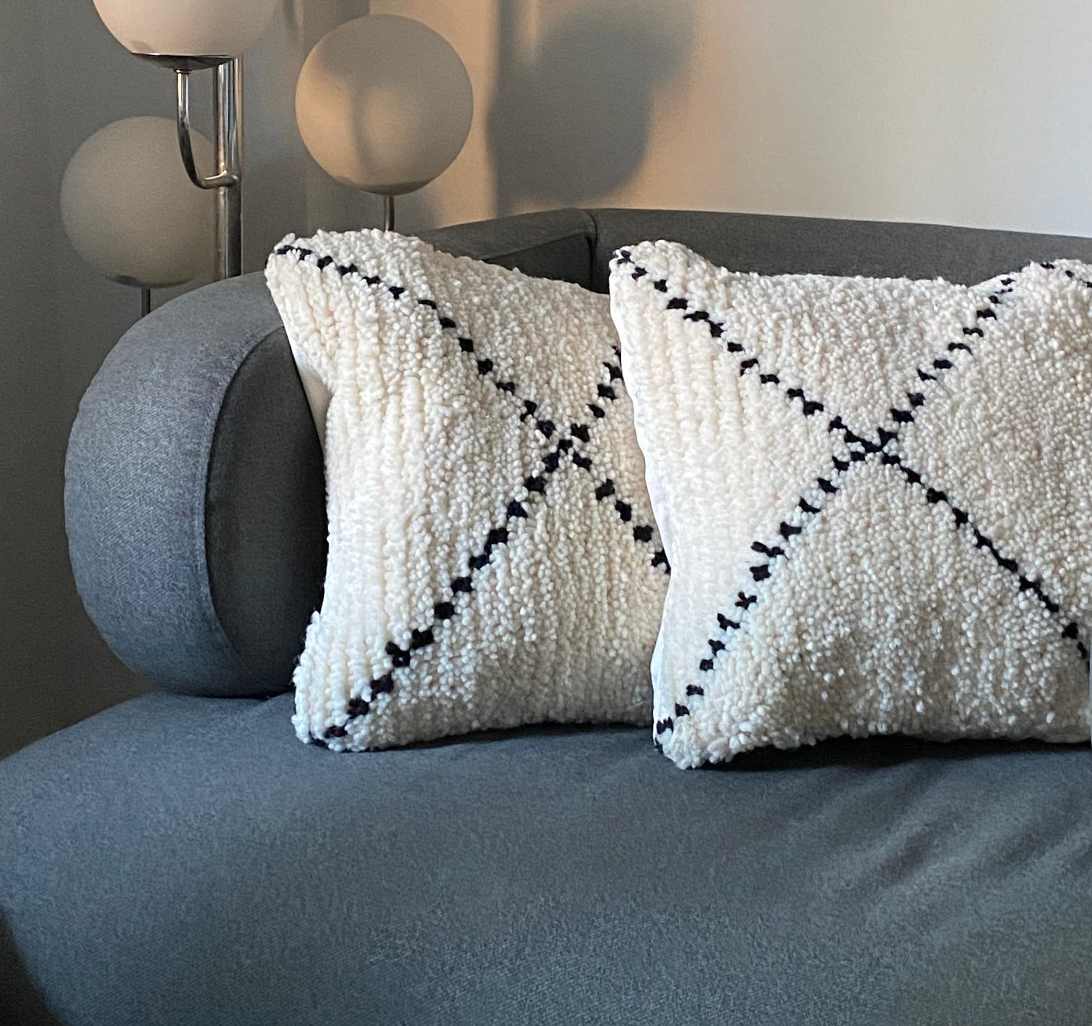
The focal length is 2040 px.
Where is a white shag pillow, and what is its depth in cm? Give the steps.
Pixel: (467, 498)
Edges: (419, 240), (511, 725)
Size in pixels = √((511 − 419)² + (725 − 240)²) = 494 px
True size ≈ 45.0 cm
Depth = focal length × true size / size in pixels = 2040 × 45.0 / 494 = 185.8 cm
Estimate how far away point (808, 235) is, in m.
2.32
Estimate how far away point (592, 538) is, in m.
1.88
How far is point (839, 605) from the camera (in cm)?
182.1
